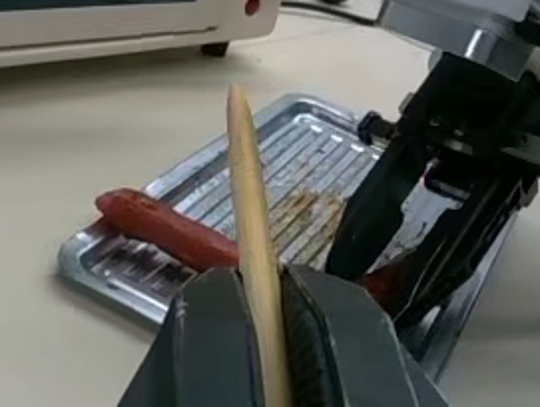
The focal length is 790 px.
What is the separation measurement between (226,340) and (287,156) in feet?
1.12

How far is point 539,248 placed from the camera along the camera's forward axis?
1.318 feet

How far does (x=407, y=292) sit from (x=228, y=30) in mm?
261

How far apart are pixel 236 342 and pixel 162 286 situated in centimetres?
22.0

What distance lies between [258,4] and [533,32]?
270mm

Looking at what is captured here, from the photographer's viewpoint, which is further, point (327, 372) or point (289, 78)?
point (289, 78)

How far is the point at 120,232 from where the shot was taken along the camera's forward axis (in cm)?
30.8

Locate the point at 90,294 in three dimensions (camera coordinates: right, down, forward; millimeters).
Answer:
(-65, 33, 278)

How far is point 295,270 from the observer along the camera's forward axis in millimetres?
93

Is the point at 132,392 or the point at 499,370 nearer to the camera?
the point at 132,392

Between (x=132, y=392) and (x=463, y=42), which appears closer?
(x=132, y=392)

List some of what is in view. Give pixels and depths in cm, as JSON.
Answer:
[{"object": "skewer", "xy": [256, 260], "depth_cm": 10.1}]

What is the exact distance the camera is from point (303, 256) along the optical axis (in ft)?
1.09

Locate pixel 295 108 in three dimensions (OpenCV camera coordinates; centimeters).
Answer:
(1.4, -5.5, 46.4)

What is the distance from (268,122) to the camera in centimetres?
43.1

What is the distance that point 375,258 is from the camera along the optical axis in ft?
0.98

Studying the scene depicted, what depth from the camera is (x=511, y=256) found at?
38.5 centimetres

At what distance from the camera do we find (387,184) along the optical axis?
0.971 ft
